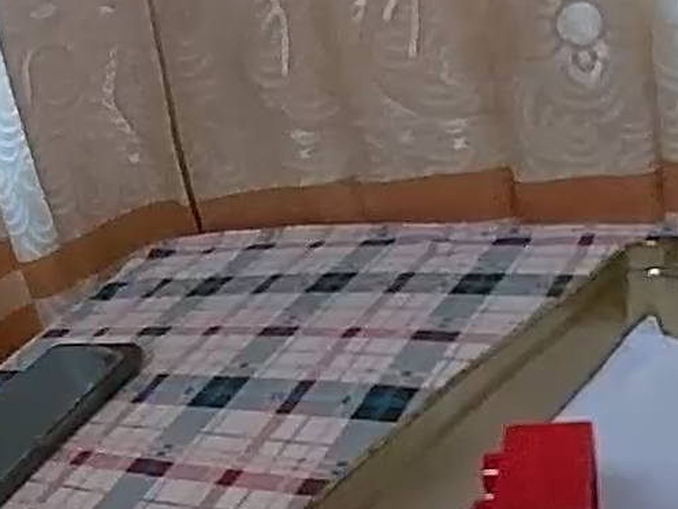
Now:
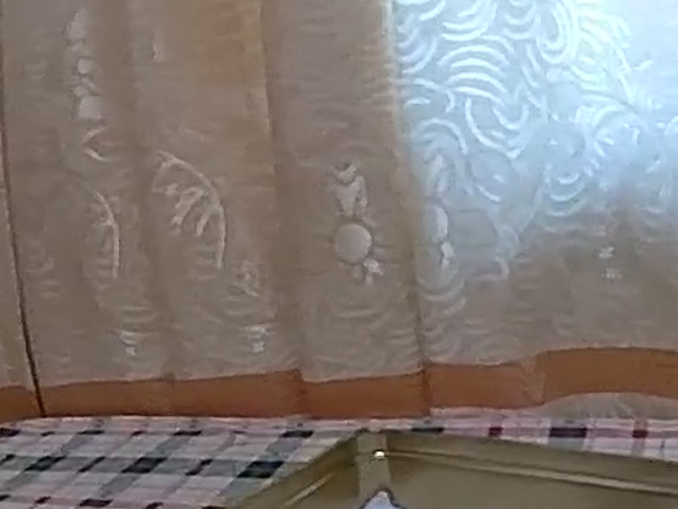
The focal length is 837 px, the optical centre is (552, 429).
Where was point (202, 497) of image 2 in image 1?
[412, 319]
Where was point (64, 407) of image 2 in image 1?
[227, 219]
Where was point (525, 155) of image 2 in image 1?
out of view
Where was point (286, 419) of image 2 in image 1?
[495, 224]
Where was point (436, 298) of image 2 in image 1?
out of view
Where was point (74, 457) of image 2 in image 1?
[244, 277]
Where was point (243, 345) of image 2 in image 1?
[444, 141]
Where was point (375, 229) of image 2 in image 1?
[606, 8]
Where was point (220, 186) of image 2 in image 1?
out of view
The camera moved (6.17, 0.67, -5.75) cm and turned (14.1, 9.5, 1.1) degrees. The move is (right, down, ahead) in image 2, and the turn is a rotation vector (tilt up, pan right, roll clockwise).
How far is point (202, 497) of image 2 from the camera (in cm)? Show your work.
Same point in image 1: (412, 319)
Lens distortion: too large to triangulate
Depth by eye ≈ 42.2 cm
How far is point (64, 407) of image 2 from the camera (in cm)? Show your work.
Same point in image 1: (227, 219)
Lens distortion: too large to triangulate
Depth by eye ≈ 55.1 cm
